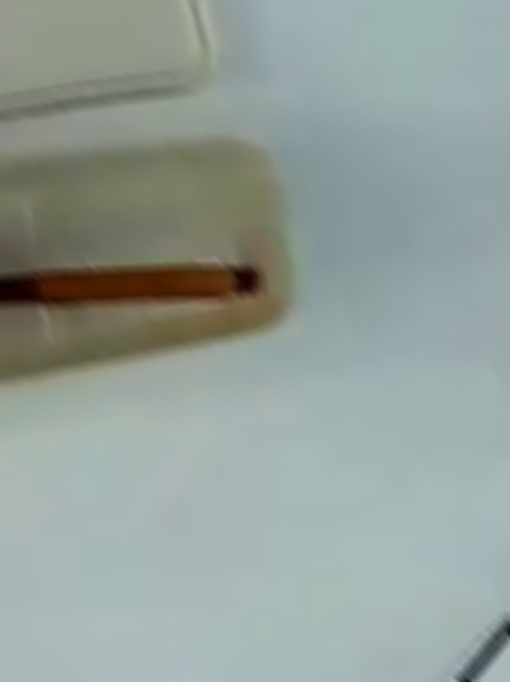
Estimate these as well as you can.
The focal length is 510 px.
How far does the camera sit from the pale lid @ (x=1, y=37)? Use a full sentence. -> The pale lid @ (x=1, y=37) is at a depth of 0.114 meters.
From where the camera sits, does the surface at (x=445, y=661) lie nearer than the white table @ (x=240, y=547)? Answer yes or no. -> No
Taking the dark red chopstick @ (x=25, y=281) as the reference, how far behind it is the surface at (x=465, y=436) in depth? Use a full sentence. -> The depth of the surface at (x=465, y=436) exceeds that of the dark red chopstick @ (x=25, y=281) by 0.090 meters.
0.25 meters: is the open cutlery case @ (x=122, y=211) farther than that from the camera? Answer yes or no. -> No
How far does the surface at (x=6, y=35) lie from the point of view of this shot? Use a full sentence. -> Looking through the camera, the surface at (x=6, y=35) is about 0.115 meters away.
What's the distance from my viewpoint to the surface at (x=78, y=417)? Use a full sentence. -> The distance between the lens and the surface at (x=78, y=417) is 0.138 meters.
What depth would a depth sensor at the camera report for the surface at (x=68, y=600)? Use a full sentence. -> The depth of the surface at (x=68, y=600) is 0.142 meters.
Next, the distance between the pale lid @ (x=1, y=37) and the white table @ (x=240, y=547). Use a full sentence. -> Between the pale lid @ (x=1, y=37) and the white table @ (x=240, y=547), the distance is 0.179 meters.
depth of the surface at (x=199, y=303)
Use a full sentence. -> The surface at (x=199, y=303) lies at roughly 0.147 meters from the camera.
